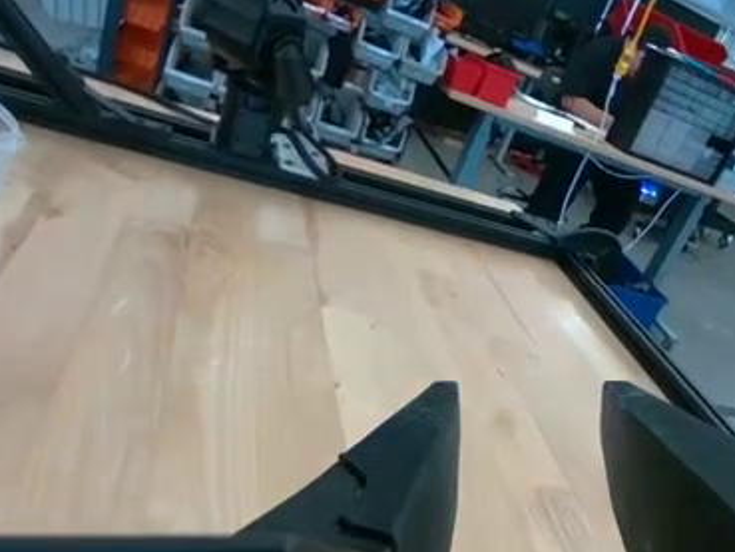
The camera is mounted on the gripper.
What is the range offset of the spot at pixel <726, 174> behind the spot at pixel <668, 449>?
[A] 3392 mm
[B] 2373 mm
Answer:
[B]
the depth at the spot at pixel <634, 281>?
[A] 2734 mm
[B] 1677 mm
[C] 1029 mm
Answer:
[A]
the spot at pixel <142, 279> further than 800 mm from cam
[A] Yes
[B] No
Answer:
[B]
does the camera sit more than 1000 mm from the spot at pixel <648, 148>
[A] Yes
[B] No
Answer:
[A]
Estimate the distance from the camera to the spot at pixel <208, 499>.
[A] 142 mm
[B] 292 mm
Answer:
[B]
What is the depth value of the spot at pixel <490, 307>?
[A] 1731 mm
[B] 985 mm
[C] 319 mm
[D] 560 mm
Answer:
[D]
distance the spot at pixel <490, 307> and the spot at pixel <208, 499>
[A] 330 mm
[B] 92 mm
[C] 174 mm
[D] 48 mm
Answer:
[A]
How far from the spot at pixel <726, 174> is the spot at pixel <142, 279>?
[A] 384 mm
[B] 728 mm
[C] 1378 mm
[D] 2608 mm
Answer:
[D]
